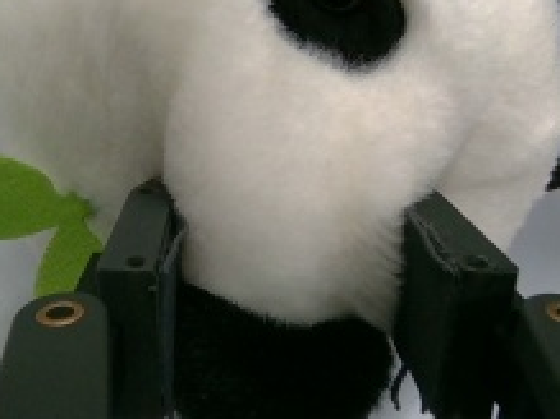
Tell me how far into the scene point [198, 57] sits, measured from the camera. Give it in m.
0.079 m

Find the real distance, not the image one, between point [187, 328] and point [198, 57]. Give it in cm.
4.1 cm

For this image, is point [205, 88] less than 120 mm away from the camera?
Yep

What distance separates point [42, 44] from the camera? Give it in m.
0.095 m

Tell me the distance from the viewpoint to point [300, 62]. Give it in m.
0.081 m

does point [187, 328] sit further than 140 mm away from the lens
Nope

